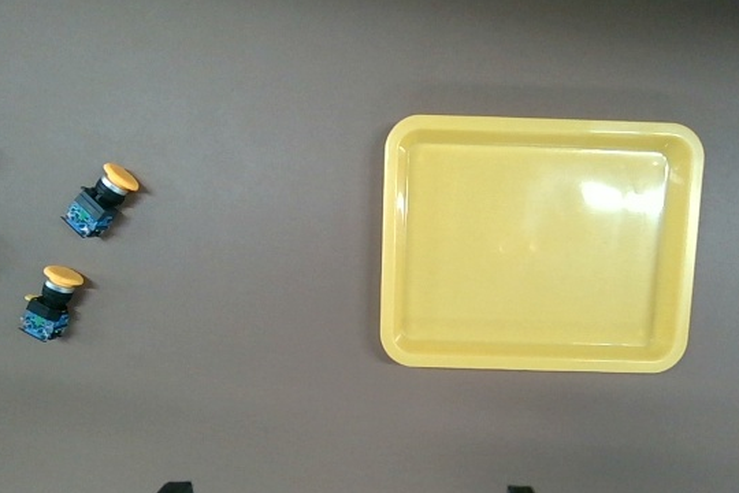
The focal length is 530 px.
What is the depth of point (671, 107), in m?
0.569
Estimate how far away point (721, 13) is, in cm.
55.8
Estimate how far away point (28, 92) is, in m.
0.572
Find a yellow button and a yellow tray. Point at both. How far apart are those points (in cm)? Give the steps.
Yellow button: at (118, 174), depth: about 55.6 cm
Yellow tray: at (541, 236), depth: about 58.5 cm
Offset in the image plane: about 45.8 cm
Depth offset = 58.5 - 55.6 = 2.9 cm
Total distance = sqrt(offset in the image plane^2 + depth offset^2) = sqrt(45.8^2 + 2.9^2) = 45.9 cm
